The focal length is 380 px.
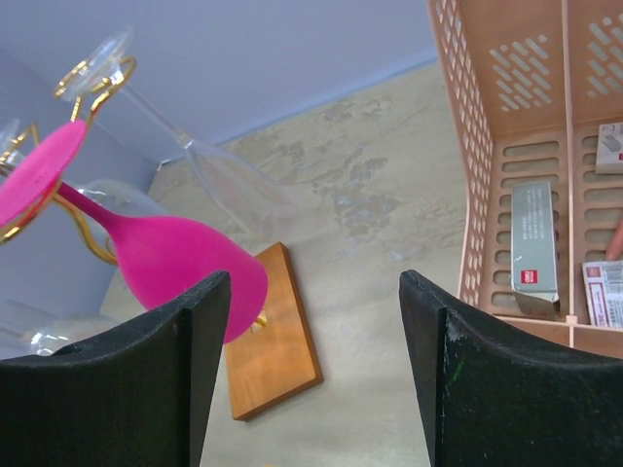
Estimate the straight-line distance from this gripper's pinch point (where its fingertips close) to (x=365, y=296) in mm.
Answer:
326

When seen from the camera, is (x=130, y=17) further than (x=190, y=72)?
No

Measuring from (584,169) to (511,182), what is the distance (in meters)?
0.071

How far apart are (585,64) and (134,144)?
90.2 cm

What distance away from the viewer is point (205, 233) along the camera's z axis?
274mm

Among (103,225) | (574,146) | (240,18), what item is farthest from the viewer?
(240,18)

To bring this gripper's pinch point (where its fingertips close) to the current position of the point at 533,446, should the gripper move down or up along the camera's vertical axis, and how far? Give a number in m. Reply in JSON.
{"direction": "down", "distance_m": 0.019}

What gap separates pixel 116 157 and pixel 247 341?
2.124 feet

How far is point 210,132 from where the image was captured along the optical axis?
0.861 m

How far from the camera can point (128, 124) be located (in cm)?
86.7

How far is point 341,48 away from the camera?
0.653 meters

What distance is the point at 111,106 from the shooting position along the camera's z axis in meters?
0.825

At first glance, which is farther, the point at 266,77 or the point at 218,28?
the point at 266,77

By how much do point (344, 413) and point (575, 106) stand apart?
41.0 cm

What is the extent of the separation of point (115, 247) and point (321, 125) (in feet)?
1.654

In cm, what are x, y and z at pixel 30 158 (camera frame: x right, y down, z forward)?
(-17.4, -4.9, 22.8)

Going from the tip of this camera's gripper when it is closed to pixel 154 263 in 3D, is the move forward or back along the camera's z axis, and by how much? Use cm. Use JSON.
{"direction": "forward", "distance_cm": 9.6}

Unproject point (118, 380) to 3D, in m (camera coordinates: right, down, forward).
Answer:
(-0.035, 0.025, 0.067)

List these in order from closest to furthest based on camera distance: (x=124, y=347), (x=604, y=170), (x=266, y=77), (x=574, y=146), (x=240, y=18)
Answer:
(x=124, y=347), (x=604, y=170), (x=574, y=146), (x=240, y=18), (x=266, y=77)

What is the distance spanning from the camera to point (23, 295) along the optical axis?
681 mm

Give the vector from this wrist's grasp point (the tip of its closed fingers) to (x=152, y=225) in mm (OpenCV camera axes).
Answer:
(-108, -25, 102)

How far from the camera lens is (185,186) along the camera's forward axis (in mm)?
826

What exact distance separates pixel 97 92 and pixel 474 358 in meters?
0.277

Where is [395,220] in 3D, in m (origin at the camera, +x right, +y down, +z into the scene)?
(0.101, -0.024, 0.498)

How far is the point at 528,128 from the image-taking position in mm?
445

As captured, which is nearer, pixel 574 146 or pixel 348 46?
pixel 574 146

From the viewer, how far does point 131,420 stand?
0.072 meters
